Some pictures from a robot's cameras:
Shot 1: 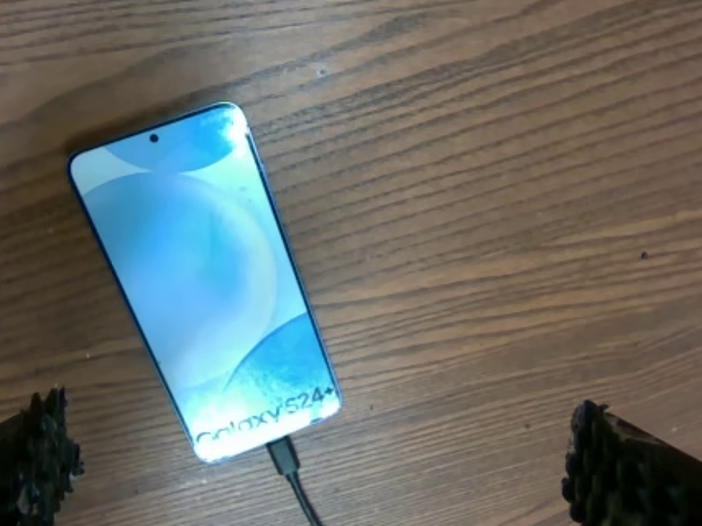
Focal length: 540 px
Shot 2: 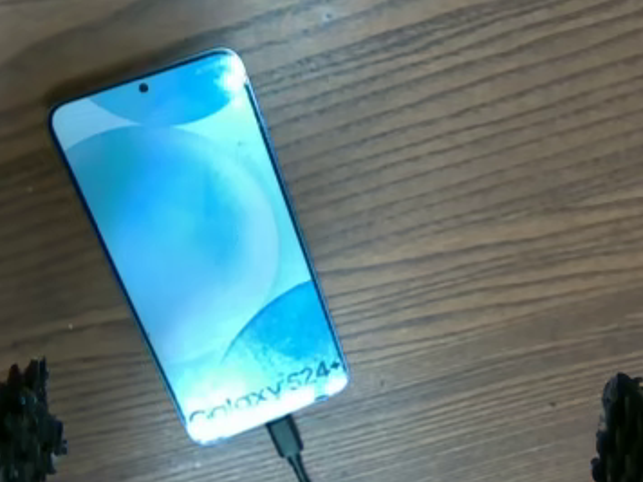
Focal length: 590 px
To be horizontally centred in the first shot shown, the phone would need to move right.
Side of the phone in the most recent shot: left.
